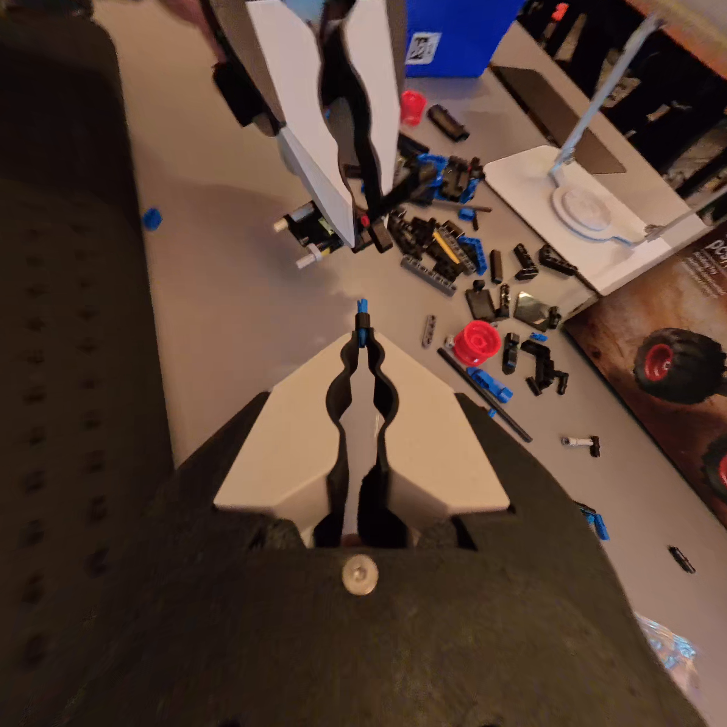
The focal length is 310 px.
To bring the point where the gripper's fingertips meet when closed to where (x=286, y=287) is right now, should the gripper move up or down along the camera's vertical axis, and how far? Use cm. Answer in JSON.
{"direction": "up", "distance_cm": 4.4}

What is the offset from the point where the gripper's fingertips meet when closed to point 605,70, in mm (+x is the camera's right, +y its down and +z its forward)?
(1363, -1639, 1567)

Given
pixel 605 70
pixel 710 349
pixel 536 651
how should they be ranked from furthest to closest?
pixel 605 70 → pixel 710 349 → pixel 536 651

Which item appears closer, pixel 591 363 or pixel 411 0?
pixel 591 363

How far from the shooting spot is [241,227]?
251mm

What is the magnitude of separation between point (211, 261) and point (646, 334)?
1.077 ft

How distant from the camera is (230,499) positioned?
0.211ft

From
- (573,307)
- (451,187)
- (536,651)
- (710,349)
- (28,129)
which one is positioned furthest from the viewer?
(451,187)

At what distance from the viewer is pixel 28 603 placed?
0.124m

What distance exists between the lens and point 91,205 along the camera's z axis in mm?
206

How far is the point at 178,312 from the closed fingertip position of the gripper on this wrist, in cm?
14.1

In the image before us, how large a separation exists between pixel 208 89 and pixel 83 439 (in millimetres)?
357

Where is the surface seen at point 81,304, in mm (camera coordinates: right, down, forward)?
(-164, -34, 177)

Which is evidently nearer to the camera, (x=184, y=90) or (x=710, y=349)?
(x=710, y=349)

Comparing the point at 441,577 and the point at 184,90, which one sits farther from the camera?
the point at 184,90

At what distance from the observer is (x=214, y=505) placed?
63 mm

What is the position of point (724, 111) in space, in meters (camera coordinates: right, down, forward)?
(1.482, -1.035, 1.252)

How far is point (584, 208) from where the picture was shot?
1.165 feet

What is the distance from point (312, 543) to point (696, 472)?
0.943ft

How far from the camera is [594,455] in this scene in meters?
0.231

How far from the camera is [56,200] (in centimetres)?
20.1

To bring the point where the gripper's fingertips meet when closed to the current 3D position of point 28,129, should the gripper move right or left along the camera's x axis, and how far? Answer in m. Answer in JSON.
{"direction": "left", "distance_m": 0.240}

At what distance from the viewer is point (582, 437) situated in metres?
0.239

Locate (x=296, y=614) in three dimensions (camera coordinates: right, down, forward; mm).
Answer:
(-10, 37, 45)

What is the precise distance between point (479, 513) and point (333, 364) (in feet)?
0.210

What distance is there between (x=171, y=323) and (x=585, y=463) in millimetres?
315

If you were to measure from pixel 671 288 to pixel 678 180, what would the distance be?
2255mm
